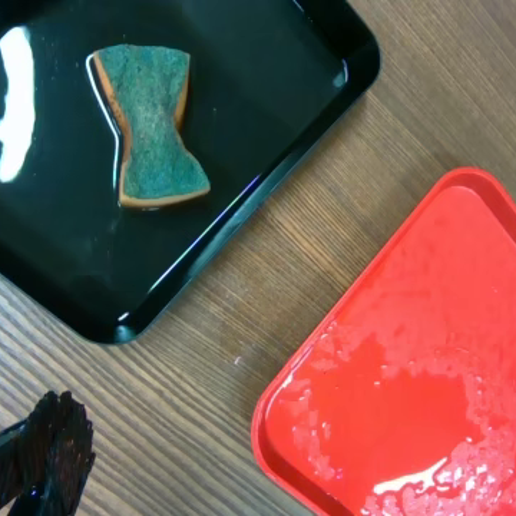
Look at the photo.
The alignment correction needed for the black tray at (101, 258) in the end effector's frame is 14 centimeters left and 6 centimeters down.
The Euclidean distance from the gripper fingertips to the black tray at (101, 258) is 24 centimeters.
